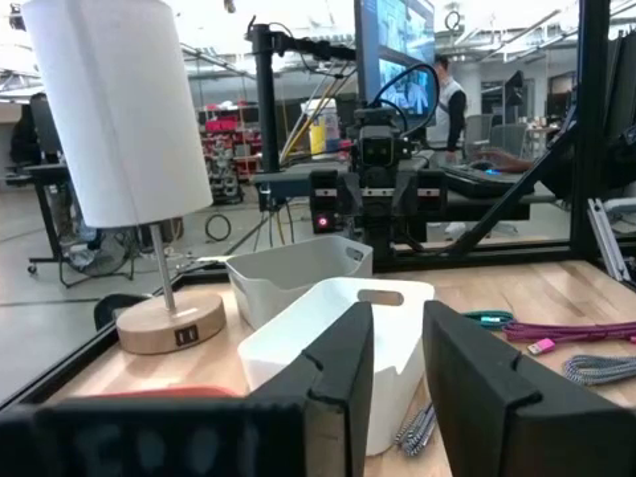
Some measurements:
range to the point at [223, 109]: 4.569 metres.
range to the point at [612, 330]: 0.392 metres.
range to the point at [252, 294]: 0.504 metres.
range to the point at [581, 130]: 0.655 metres.
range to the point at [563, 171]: 0.742 metres.
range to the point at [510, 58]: 4.253 metres.
